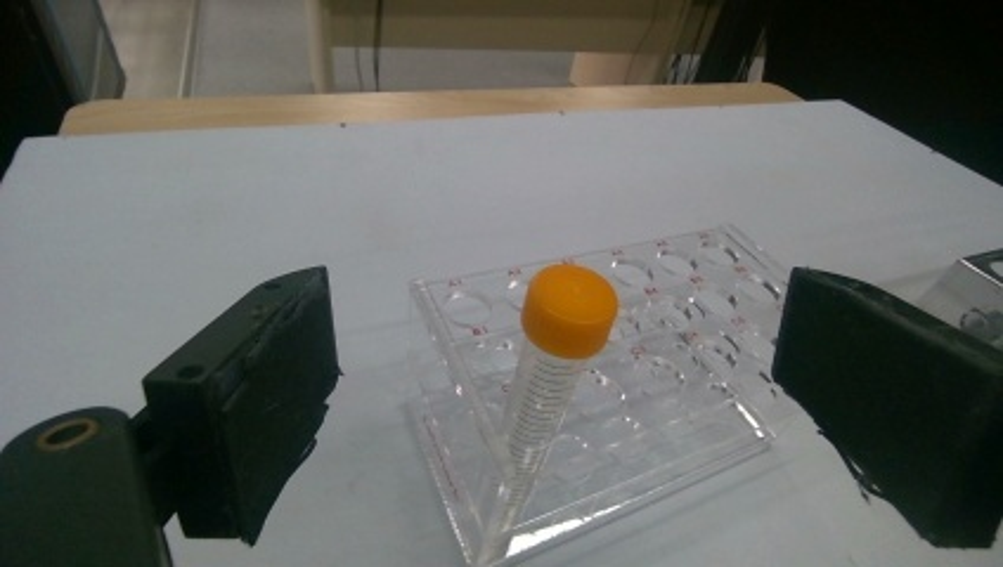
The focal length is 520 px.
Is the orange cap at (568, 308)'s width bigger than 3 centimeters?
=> nope
